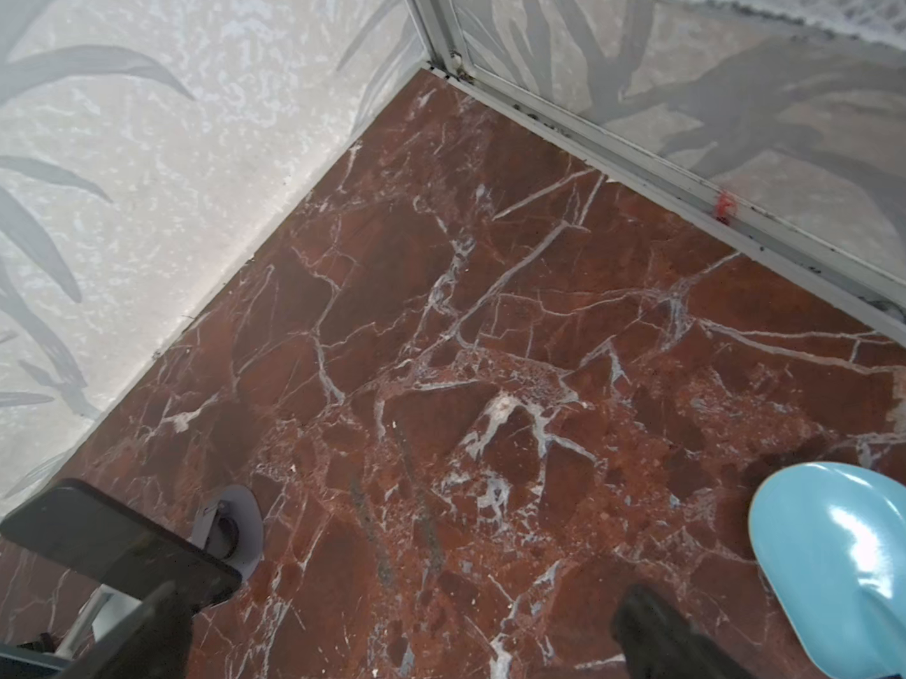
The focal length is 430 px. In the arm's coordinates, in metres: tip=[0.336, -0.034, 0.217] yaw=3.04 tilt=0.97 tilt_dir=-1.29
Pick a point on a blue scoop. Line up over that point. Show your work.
Blue scoop: pixel (887, 602)
Going straight down, the gripper lands at: (558, 572)
Error right in the picture ~ 0.140 m
Error up in the picture ~ -0.011 m
Picture right, in the arm's axes = (cos(yaw), sin(yaw)) = (cos(3.04), sin(3.04)) = (-0.995, 0.101)
Picture up, in the arm's axes = (-sin(yaw), cos(yaw)) = (-0.101, -0.995)
Move = error right * picture right + error up * picture up = 0.140 * (-0.995, 0.101) + (-0.011) * (-0.101, -0.995) = (-0.138, 0.025) m
New position = tip + move = (0.336, -0.034) + (-0.138, 0.025) = (0.198, -0.009) m
Length of the move = sqrt((-0.138)**2 + 0.025**2) = 0.140 m
Lined up before moving (within 0.02 m)? 0.140 >= 0.02, so no
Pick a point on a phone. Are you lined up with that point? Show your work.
Phone: pixel (76, 525)
Going straight down, the gripper lands at: (558, 572)
Error right in the picture ~ -0.264 m
Error up in the picture ~ 0.027 m
Picture right, in the arm's axes = (cos(yaw), sin(yaw)) = (cos(3.04), sin(3.04)) = (-0.995, 0.101)
Picture up, in the arm's axes = (-sin(yaw), cos(yaw)) = (-0.101, -0.995)
Move = error right * picture right + error up * picture up = -0.264 * (-0.995, 0.101) + 0.027 * (-0.101, -0.995) = (0.260, -0.054) m
New position = tip + move = (0.336, -0.034) + (0.260, -0.054) = (0.596, -0.088) m
Length of the move = sqrt(0.260**2 + (-0.054)**2) = 0.266 m
Lined up (within 0.02 m)? 0.266 >= 0.02, so no
